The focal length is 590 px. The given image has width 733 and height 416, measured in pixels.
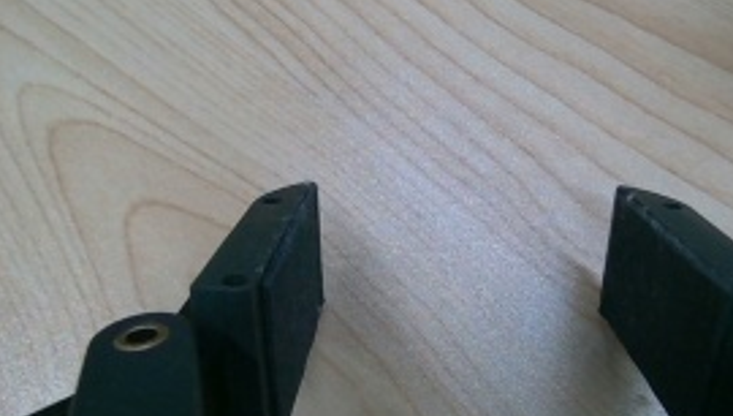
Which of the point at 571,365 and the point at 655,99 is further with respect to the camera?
the point at 655,99

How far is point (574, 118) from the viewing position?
12.4 centimetres

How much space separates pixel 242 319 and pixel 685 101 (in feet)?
0.35

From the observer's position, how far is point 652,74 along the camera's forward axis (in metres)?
0.13

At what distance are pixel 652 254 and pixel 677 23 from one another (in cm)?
8.6

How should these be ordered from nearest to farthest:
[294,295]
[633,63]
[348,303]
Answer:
[294,295] → [348,303] → [633,63]

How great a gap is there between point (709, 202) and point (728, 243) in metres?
0.05

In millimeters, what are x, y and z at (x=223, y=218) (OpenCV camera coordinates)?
(-27, 2, 118)

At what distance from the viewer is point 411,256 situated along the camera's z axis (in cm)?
11.1

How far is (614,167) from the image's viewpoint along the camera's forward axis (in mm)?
118

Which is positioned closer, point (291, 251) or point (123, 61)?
point (291, 251)

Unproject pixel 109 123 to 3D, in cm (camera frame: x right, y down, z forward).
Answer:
(-5.5, -1.8, 13.1)

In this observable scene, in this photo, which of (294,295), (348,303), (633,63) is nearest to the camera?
(294,295)

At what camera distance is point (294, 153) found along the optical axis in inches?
4.90

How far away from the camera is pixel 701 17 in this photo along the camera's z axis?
0.451ft

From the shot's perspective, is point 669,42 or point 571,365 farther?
point 669,42

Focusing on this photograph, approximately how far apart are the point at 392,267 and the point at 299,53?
2.30 inches

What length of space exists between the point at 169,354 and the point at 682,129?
11.1 cm

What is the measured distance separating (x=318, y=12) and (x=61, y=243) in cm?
7.7

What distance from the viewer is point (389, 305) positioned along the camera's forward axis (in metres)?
0.11

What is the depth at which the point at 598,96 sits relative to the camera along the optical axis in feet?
0.42

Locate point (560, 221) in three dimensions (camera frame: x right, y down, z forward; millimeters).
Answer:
(38, 3, 112)

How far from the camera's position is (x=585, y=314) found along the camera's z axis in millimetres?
103
